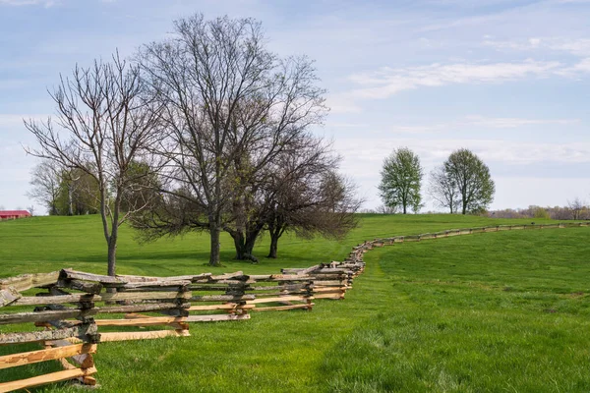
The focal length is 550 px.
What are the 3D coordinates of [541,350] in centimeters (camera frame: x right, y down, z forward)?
(350, 219, 780)

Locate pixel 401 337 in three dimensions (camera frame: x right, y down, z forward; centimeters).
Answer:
(170, 225, 876)

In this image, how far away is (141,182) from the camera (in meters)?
27.8

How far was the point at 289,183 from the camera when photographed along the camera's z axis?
3700 centimetres

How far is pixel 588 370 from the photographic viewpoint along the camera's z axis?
21.6ft

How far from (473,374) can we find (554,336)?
9.77ft

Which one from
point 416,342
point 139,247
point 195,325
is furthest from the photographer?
point 139,247

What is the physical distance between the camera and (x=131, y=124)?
2183 centimetres

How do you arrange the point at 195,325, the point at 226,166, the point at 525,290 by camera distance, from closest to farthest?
the point at 195,325, the point at 525,290, the point at 226,166

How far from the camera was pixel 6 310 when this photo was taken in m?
14.6

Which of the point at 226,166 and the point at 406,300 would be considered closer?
the point at 406,300

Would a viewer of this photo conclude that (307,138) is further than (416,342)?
Yes

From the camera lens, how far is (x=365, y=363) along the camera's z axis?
7.13 m

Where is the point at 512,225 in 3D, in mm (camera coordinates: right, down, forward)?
(25567, 3405, 64375)

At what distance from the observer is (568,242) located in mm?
48938

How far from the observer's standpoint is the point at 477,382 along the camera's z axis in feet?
20.7

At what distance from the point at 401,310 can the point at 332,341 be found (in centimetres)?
417

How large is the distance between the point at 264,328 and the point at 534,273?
26996 millimetres

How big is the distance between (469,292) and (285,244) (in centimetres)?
3556

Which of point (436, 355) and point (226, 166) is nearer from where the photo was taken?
point (436, 355)

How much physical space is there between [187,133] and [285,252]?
15.6m

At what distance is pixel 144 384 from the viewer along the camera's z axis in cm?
677

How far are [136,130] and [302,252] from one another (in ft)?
91.6
